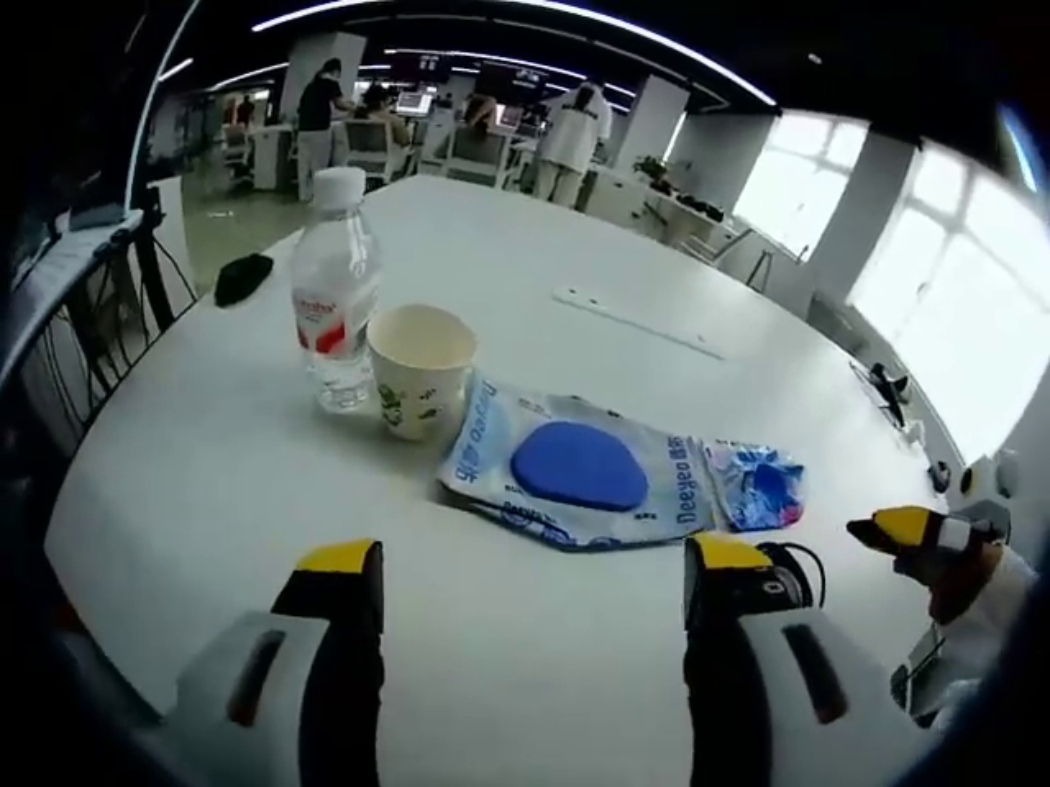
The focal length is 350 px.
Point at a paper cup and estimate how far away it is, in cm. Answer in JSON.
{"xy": [420, 345], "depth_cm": 24.0}
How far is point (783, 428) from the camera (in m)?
0.416
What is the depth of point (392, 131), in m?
1.813
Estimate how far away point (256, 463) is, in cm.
18.6
